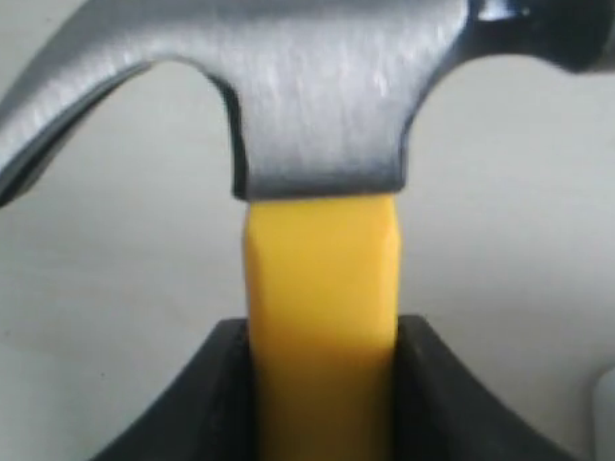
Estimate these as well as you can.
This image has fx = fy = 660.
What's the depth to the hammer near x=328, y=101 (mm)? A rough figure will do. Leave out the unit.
85
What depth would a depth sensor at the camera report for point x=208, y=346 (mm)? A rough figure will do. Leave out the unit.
105
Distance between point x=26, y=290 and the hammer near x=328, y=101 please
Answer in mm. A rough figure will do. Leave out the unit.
125
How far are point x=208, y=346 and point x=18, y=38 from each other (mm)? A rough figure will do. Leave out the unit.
109
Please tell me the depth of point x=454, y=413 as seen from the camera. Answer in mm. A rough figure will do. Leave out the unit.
84
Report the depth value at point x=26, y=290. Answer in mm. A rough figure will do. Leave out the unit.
178
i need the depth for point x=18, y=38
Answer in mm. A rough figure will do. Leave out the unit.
168
